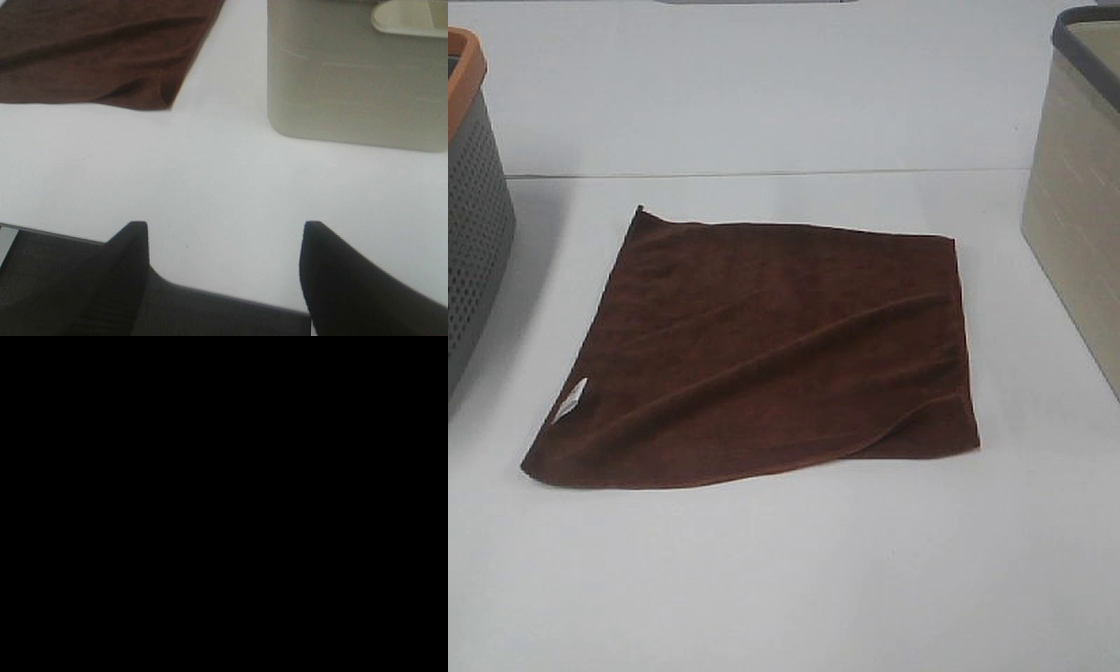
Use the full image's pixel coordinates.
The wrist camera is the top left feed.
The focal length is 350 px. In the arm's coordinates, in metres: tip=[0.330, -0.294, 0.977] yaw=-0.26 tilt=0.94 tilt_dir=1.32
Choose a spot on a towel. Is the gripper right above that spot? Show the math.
Towel: at (105, 49)
Going straight down, the gripper lands at: (221, 330)
Error right in the picture ≈ -0.156 m
Error up in the picture ≈ 0.344 m
Picture right, in the arm's axes = (cos(yaw), sin(yaw)) = (cos(-0.26), sin(-0.26)) = (0.966, -0.257)
Picture up, in the arm's axes = (-sin(yaw), cos(yaw)) = (0.257, 0.966)
Move = error right * picture right + error up * picture up = -0.156 * (0.966, -0.257) + 0.344 * (0.257, 0.966) = (-0.062, 0.372) m
Target = tip + move = (0.330, -0.294) + (-0.062, 0.372) = (0.268, 0.078) m
Length of the move = sqrt((-0.062)^2 + 0.372^2) = 0.377 m
Lined up (within 0.02 m)? 0.377 >= 0.02, so no
